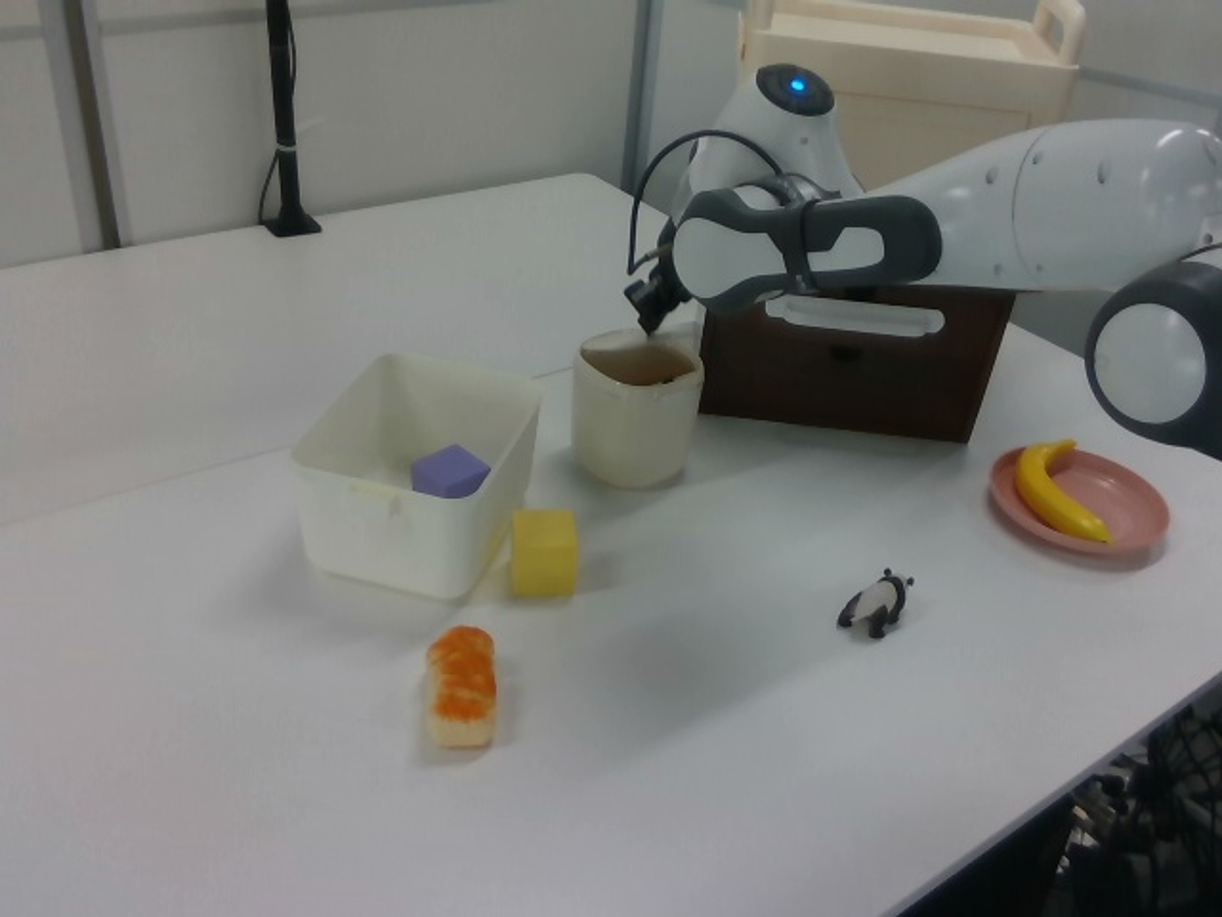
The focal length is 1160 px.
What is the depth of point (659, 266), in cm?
114.1
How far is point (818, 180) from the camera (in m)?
0.957
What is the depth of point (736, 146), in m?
0.981
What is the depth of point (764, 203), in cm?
92.7
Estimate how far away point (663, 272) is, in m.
1.140
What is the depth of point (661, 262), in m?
1.136
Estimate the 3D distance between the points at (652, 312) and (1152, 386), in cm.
62.3
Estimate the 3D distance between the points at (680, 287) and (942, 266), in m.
0.398
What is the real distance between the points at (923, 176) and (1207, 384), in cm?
26.4
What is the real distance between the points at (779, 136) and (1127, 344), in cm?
40.0
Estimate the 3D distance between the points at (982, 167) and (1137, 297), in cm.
17.3
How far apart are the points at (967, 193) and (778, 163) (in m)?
0.233
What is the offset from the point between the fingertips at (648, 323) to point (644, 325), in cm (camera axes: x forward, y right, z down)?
-1.8, -0.5, 0.4
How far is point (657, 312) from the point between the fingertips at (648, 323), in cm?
4.9
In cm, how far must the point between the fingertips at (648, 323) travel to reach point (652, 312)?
6.8
